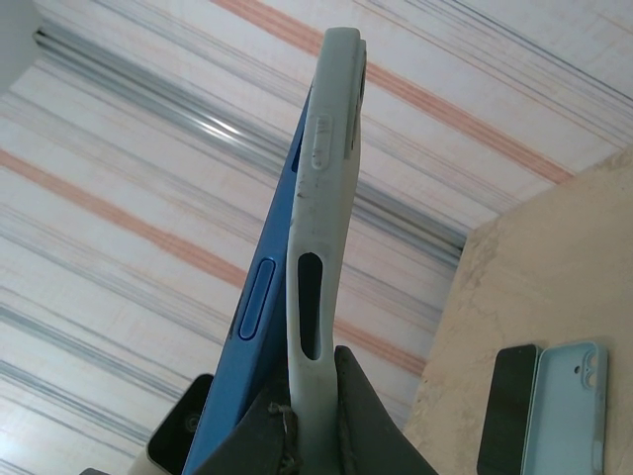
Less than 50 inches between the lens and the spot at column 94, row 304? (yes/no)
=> yes
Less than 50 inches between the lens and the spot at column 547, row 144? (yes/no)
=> yes
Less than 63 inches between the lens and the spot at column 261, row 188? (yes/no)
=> yes
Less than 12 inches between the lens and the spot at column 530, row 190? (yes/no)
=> no
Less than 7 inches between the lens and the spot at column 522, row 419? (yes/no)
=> no
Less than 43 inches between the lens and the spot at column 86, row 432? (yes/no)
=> yes
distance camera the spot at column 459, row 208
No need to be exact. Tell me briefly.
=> Estimated at 28 inches.
